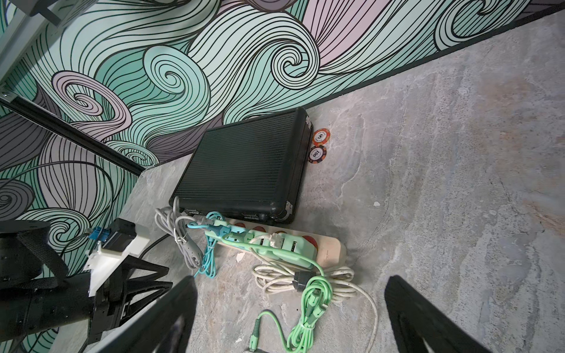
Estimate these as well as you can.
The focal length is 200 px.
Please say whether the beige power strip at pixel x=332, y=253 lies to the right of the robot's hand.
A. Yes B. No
A

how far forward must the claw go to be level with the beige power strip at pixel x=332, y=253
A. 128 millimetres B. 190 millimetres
A

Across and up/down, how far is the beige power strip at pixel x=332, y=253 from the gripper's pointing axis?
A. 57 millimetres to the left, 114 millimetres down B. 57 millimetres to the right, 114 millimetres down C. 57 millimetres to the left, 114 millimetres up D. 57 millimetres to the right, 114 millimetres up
B

